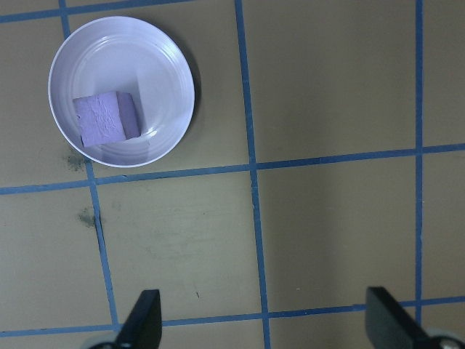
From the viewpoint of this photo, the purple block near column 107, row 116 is 42.0 centimetres away.
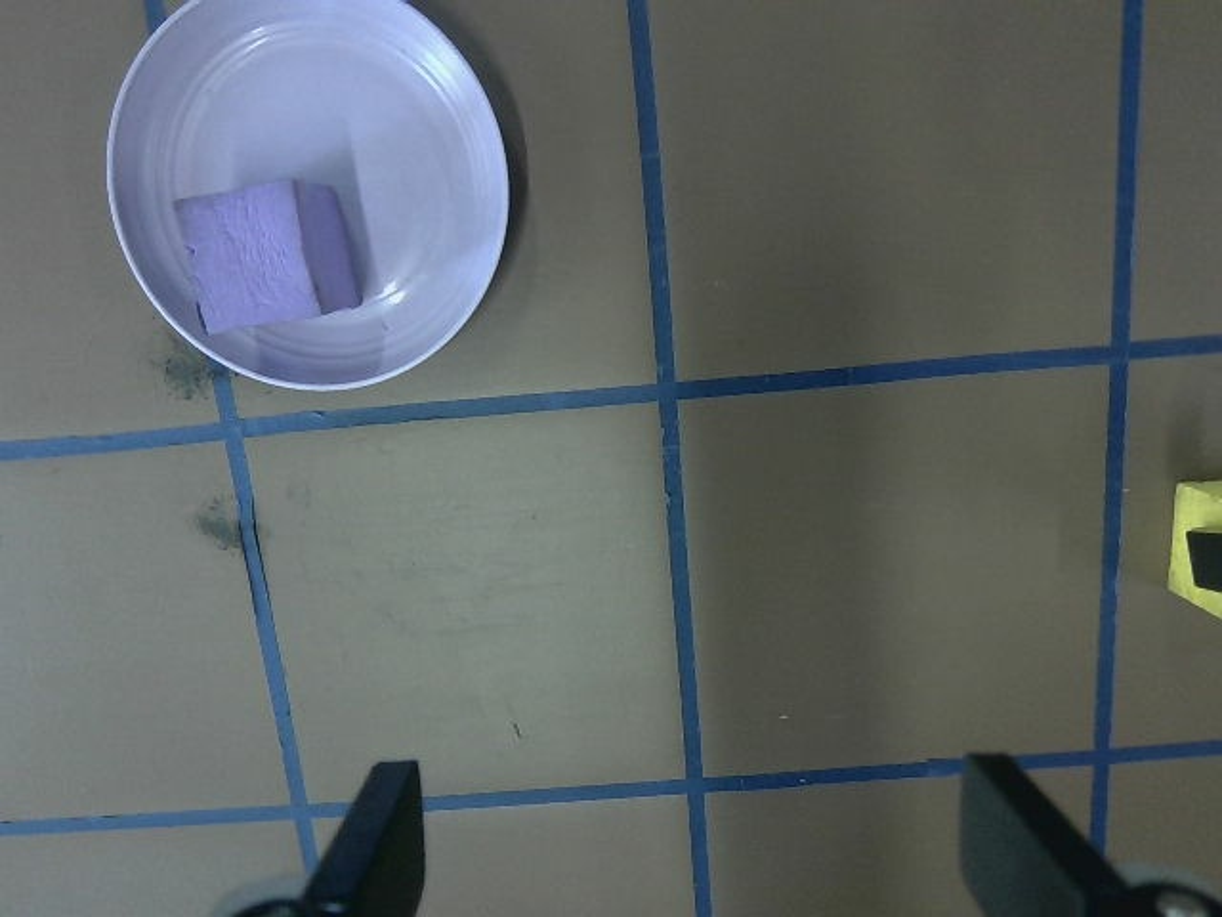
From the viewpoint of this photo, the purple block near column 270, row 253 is 40.2 centimetres away.
